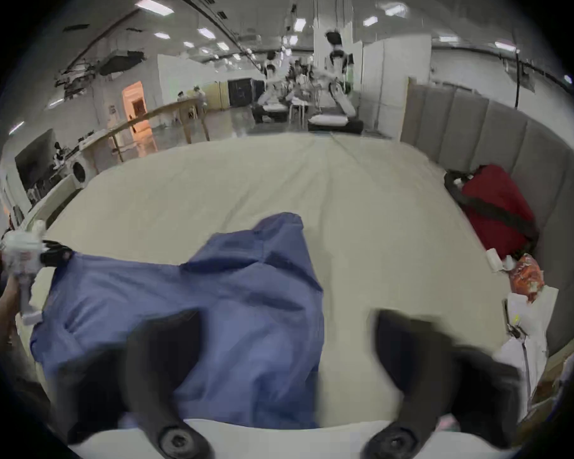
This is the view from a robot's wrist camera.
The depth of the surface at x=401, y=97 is 168.4 cm.
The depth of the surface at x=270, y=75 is 244.8 cm.
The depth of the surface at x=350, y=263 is 24.1 cm.
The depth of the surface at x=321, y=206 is 34.0 cm.
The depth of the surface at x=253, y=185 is 41.1 cm.
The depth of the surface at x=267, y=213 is 32.9 cm.
